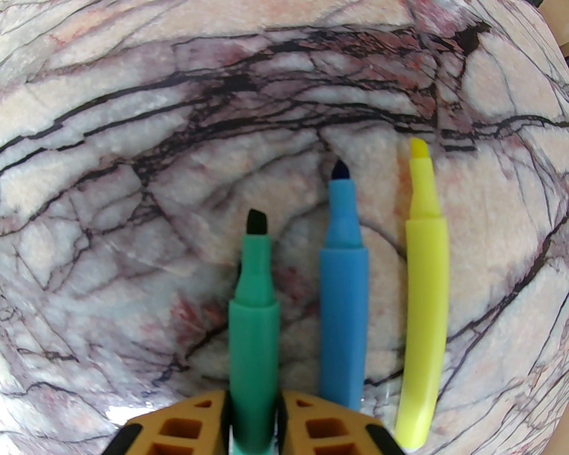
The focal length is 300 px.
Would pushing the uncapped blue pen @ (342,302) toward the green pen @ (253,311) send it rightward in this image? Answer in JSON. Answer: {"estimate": "no"}
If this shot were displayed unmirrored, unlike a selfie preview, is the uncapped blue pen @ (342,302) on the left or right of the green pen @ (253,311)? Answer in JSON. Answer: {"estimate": "right"}
